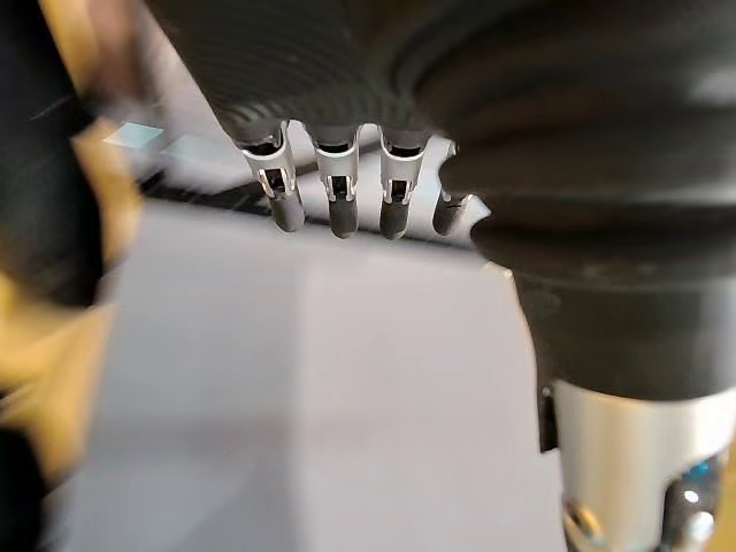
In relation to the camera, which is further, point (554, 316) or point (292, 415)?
point (292, 415)

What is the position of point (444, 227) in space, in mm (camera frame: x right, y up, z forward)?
(34, 31, 177)

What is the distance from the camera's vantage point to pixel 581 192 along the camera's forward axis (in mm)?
46

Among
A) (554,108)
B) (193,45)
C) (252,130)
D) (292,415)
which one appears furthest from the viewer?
(292,415)

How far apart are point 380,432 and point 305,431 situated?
0.13 metres

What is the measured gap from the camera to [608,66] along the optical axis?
1.63 inches

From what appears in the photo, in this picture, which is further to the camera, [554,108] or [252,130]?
[252,130]

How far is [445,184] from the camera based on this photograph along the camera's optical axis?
72 mm

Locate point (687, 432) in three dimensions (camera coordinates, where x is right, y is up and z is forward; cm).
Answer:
(4.2, -2.0, 4.8)

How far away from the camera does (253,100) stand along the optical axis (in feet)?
0.26

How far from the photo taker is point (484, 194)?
0.204 ft

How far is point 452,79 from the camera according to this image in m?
0.06

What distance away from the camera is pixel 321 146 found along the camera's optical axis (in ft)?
0.44

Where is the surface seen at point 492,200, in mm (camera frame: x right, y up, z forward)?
(20, 15, 62)

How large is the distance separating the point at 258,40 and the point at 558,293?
69 mm

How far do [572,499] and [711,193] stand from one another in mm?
54

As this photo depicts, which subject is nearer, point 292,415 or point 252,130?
point 252,130

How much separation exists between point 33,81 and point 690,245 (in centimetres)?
37.9

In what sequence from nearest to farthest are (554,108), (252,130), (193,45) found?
(554,108) < (193,45) < (252,130)

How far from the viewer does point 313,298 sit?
26.72 inches

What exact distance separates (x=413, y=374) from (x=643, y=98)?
66.0 cm

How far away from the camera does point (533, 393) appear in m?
0.72

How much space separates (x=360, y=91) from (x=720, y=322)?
0.07 metres
